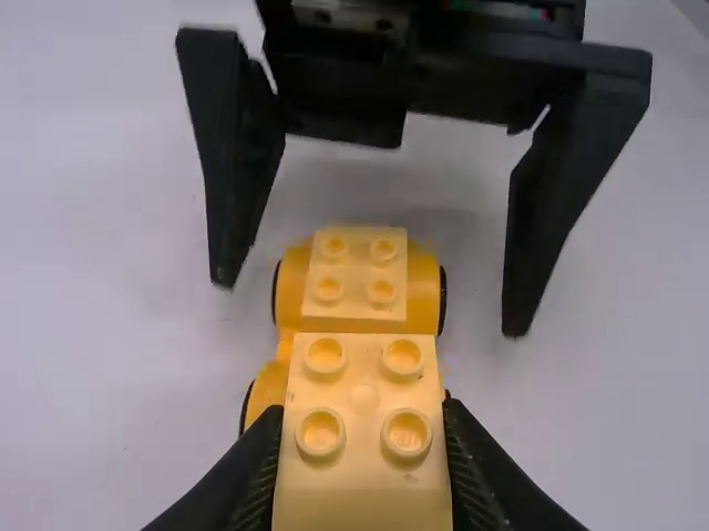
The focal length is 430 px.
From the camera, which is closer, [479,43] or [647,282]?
[479,43]

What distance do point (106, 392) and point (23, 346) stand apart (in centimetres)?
4.3

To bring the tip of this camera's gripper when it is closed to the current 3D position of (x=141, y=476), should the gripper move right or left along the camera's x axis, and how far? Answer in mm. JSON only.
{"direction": "left", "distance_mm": 72}

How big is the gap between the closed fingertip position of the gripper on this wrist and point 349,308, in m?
0.04

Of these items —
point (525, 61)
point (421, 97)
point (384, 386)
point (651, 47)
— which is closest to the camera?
point (384, 386)

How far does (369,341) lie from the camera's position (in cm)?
10.0

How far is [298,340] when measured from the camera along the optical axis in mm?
100

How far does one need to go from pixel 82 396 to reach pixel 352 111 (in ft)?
0.48

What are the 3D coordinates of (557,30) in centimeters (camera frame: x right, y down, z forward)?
(5.5, -6.8, 12.1)

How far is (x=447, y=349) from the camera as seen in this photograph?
6.56 inches

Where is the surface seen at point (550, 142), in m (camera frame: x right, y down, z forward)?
(0.059, -0.041, 0.137)

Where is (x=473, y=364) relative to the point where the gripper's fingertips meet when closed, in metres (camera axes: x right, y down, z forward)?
(0.041, 0.001, 0.068)

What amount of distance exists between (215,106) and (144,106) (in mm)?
171

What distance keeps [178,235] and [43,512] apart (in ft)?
0.38

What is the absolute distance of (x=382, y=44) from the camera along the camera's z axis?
0.14 m

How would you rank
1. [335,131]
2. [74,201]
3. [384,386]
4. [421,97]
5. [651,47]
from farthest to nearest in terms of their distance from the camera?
[651,47]
[74,201]
[335,131]
[421,97]
[384,386]

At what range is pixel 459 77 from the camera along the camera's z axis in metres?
0.13

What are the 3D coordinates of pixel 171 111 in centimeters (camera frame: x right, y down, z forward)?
(-11.7, -9.6, 26.0)

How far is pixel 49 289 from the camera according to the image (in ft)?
0.60

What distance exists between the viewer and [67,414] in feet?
0.49

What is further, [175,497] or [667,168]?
[667,168]

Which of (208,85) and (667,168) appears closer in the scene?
(208,85)

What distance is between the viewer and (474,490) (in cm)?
6.6

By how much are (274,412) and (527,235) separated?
9.0 cm

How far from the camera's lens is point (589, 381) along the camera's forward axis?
0.16m

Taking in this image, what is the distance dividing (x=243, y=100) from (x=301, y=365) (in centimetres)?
8.7

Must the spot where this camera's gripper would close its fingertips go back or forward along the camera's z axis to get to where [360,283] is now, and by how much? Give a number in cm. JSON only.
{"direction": "forward", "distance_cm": 4.2}
